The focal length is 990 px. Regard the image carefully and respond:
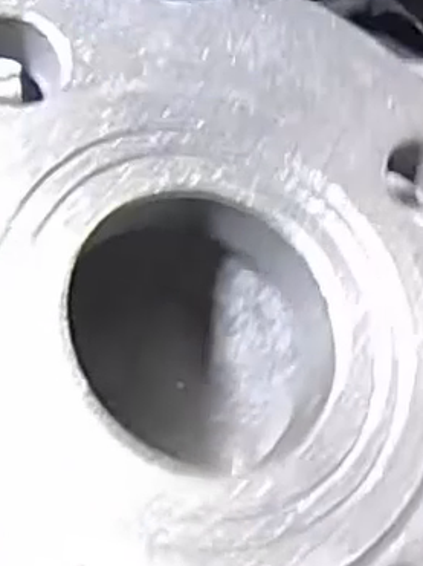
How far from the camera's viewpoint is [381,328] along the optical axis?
0.625 ft

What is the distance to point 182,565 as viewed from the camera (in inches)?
6.32

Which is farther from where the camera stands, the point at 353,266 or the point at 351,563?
the point at 353,266

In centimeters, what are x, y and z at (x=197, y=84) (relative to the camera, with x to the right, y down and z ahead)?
(-0.3, -3.9, 19.8)

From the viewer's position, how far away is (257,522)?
16.8 centimetres

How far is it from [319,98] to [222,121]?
0.025m

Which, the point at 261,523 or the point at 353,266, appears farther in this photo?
the point at 353,266

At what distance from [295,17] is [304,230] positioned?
51 mm

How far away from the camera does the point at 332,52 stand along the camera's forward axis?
0.214 meters

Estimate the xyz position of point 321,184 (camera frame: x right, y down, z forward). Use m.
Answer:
(0.021, -0.019, 0.198)

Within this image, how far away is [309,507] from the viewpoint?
17.3 cm

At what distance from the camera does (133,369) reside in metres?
0.243

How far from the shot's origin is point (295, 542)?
17.0 centimetres

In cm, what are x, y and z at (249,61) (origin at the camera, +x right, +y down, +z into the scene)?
(0.8, -4.5, 20.5)

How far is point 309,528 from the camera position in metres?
0.171

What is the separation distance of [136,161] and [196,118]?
1.7cm

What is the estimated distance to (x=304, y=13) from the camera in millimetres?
214

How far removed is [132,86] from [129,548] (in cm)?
8.9

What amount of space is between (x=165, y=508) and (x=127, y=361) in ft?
0.271

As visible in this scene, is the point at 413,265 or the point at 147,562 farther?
the point at 413,265

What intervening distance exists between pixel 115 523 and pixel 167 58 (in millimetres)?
92
